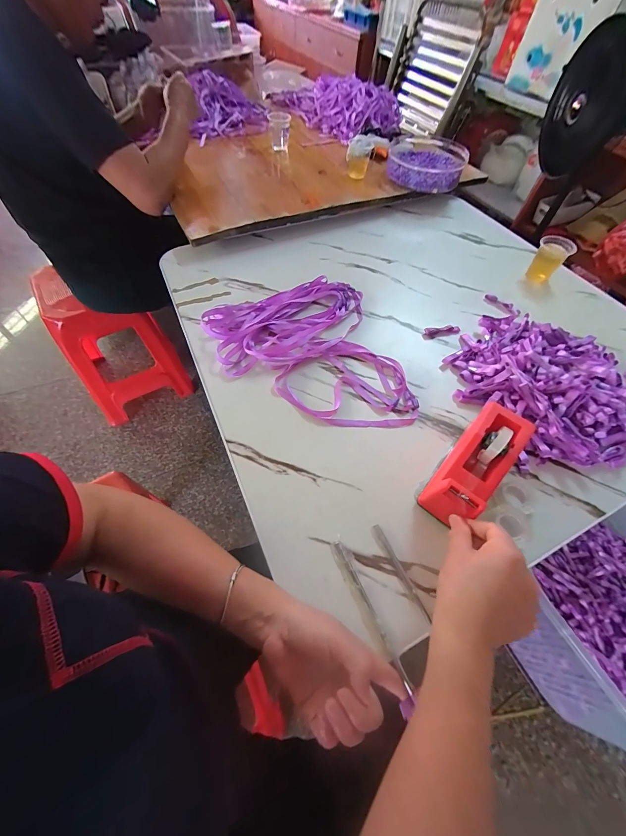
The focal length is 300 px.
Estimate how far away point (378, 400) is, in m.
0.45
